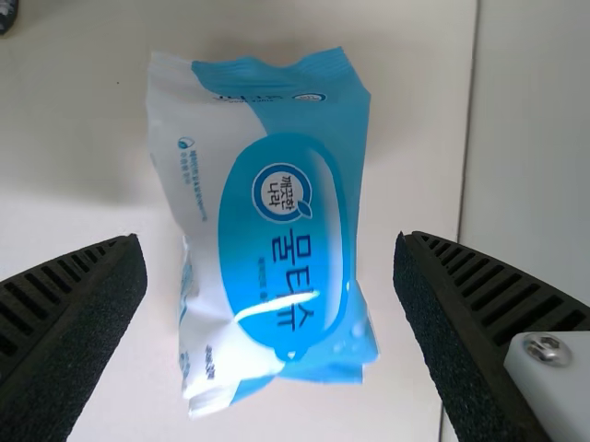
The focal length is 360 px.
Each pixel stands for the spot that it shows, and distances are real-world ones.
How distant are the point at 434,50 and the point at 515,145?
6.8 centimetres

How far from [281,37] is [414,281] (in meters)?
0.130

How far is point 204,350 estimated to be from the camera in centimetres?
12.3

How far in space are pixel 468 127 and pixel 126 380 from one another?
225mm

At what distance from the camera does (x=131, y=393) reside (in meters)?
0.179

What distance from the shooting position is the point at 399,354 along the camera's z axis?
216 millimetres

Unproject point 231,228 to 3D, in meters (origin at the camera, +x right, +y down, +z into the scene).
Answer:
(-0.020, 0.003, 0.113)

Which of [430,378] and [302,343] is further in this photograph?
[430,378]

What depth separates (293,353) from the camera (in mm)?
128

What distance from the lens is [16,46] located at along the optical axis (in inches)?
5.64

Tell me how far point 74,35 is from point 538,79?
8.64 inches

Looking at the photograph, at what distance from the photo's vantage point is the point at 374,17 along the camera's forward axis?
0.177 meters

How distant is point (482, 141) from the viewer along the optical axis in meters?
0.201

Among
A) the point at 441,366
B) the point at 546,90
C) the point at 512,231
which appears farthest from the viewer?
the point at 512,231

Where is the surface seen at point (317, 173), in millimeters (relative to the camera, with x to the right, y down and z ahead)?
(7, -15, 116)

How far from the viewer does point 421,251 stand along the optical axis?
3.96 inches

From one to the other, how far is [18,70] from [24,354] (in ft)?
0.434

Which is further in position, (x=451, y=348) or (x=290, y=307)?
(x=290, y=307)

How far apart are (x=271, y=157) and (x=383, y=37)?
0.366 ft

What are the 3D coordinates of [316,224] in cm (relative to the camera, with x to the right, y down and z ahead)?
(0.7, 0.1, 11.7)

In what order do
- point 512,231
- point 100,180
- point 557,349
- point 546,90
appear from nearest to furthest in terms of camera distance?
point 557,349 → point 100,180 → point 546,90 → point 512,231

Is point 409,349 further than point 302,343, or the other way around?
point 409,349

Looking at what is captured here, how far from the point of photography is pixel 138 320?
173 millimetres
